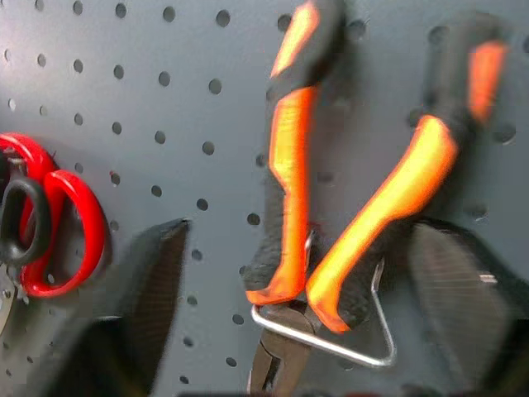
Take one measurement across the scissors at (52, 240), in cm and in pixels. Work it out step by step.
Actual span ≈ 8.0 cm
Endpoints: (52, 160), (52, 296)
Span in pixels = 296 − 160 = 136 px
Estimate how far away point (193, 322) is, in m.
0.17
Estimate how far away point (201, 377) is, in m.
0.17
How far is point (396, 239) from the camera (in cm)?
9.7
